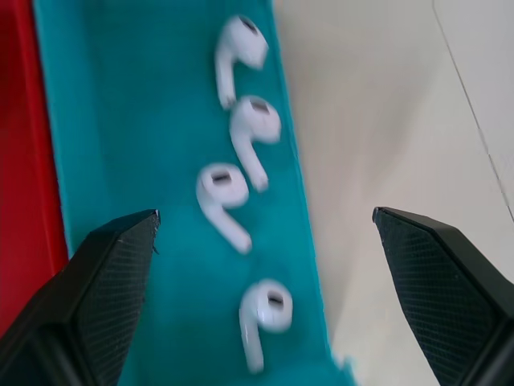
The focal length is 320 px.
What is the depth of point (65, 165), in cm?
10.5
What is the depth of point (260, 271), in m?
0.168
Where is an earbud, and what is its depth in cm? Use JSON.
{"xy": [267, 303], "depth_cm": 15.3}
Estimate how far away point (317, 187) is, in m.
0.183
